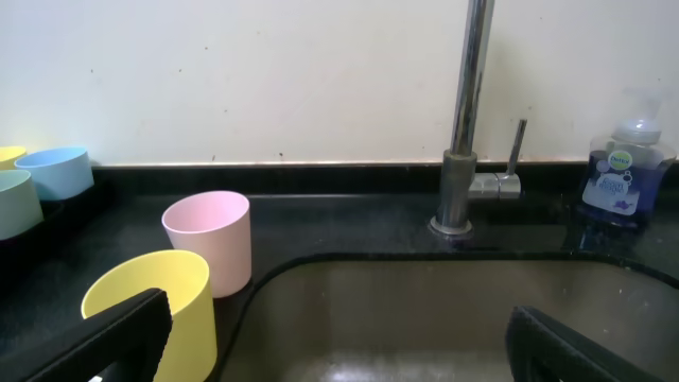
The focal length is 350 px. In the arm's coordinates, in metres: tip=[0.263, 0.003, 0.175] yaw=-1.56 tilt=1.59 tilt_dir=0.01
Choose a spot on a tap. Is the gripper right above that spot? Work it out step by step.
Tap: pixel (465, 117)
Spot straight below the gripper: below the picture
Error right in the picture: about 0.134 m
Error up in the picture: about 0.314 m
Picture right, in the arm's axes = (cos(yaw), sin(yaw)) = (cos(-1.56), sin(-1.56)) = (0.011, -1.000)
Picture up, in the arm's axes = (-sin(yaw), cos(yaw)) = (1.000, 0.011)
Move = error right * picture right + error up * picture up = 0.134 * (0.011, -1.000) + 0.314 * (1.000, 0.011) = (0.315, -0.131) m
Target = tip + move = (0.263, 0.003) + (0.315, -0.131) = (0.578, -0.128) m
Length of the move = sqrt(0.315^2 + (-0.131)^2) = 0.341 m
Lined up (within 0.02 m)? 0.341 >= 0.02, so no
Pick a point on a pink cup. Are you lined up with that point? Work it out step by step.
Pink cup: pixel (208, 241)
Spot straight below the gripper: below the picture
Error right in the picture: about -0.120 m
Error up in the picture: about 0.168 m
Picture right, in the arm's axes = (cos(yaw), sin(yaw)) = (cos(-1.56), sin(-1.56)) = (0.011, -1.000)
Picture up, in the arm's axes = (-sin(yaw), cos(yaw)) = (1.000, 0.011)
Move = error right * picture right + error up * picture up = -0.120 * (0.011, -1.000) + 0.168 * (1.000, 0.011) = (0.167, 0.122) m
Target = tip + move = (0.263, 0.003) + (0.167, 0.122) = (0.430, 0.125) m
Length of the move = sqrt(0.167^2 + 0.122^2) = 0.207 m
Lined up (within 0.02 m)? 0.207 >= 0.02, so no
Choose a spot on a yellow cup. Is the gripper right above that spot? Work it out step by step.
Yellow cup: pixel (191, 335)
Spot straight below the gripper: below the picture
Error right in the picture: about -0.104 m
Error up in the picture: about 0.082 m
Picture right, in the arm's axes = (cos(yaw), sin(yaw)) = (cos(-1.56), sin(-1.56)) = (0.011, -1.000)
Picture up, in the arm's axes = (-sin(yaw), cos(yaw)) = (1.000, 0.011)
Move = error right * picture right + error up * picture up = -0.104 * (0.011, -1.000) + 0.082 * (1.000, 0.011) = (0.081, 0.105) m
Target = tip + move = (0.263, 0.003) + (0.081, 0.105) = (0.344, 0.108) m
Length of the move = sqrt(0.081^2 + 0.105^2) = 0.133 m
Lined up (within 0.02 m)? 0.133 >= 0.02, so no
